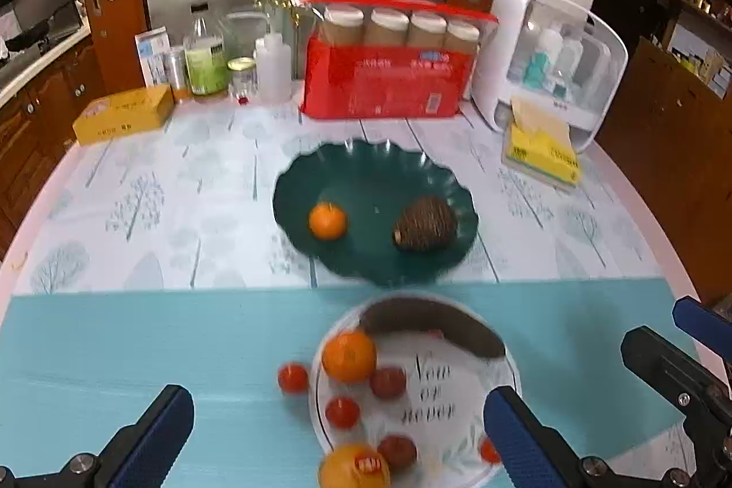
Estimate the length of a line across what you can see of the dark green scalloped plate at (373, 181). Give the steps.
Actual size ≈ 23.9 cm
Edge pixels: (275, 186), (475, 236)
Size in pixels = √((475 − 275)² + (236 − 186)²) = 206 px
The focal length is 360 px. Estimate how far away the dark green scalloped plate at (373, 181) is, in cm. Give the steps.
Distance from the camera = focal length × actual size ÷ size in pixels = 360 × 23.9 ÷ 206 = 41.8 cm
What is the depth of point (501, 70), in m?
0.467
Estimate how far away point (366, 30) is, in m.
0.412
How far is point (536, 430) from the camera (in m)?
0.079
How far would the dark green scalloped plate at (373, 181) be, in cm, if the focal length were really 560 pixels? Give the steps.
Distance from the camera = focal length × actual size ÷ size in pixels = 560 × 23.9 ÷ 206 = 65.0 cm
